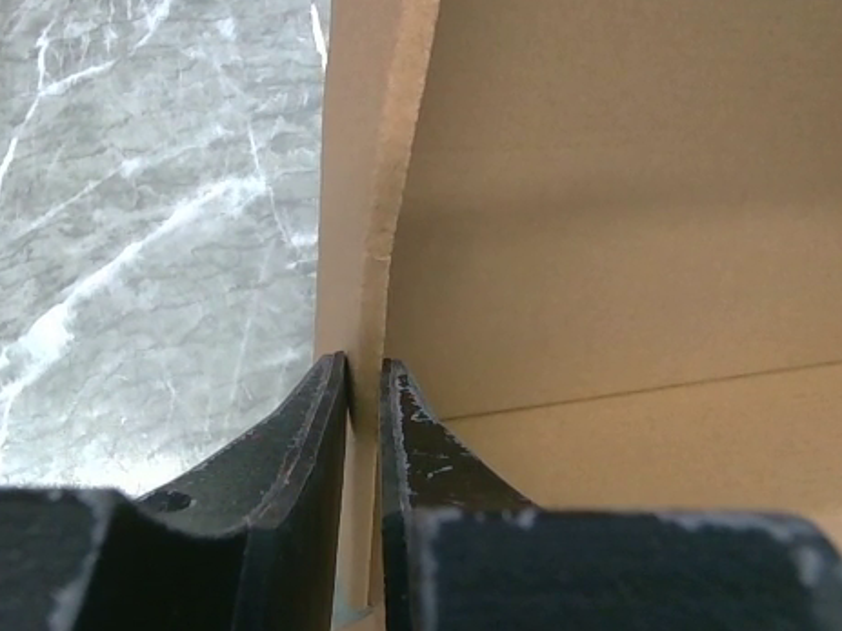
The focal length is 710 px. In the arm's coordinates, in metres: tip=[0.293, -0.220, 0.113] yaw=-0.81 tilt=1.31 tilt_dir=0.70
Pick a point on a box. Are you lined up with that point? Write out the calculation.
Box: at (651, 153)
Where the gripper would land if it went straight down: (363, 374)
Error right in the picture ≈ 0.083 m
Error up in the picture ≈ 0.074 m
Picture right, in the arm's axes = (cos(yaw), sin(yaw)) = (cos(-0.81), sin(-0.81)) = (0.689, -0.724)
Picture up, in the arm's axes = (-sin(yaw), cos(yaw)) = (0.724, 0.689)
Move = error right * picture right + error up * picture up = 0.083 * (0.689, -0.724) + 0.074 * (0.724, 0.689) = (0.111, -0.009) m
Goal = tip + move = (0.293, -0.220) + (0.111, -0.009) = (0.404, -0.229) m
Distance to move = sqrt(0.111^2 + (-0.009)^2) = 0.111 m
Lined up (within 0.02 m)? 0.111 >= 0.02, so no
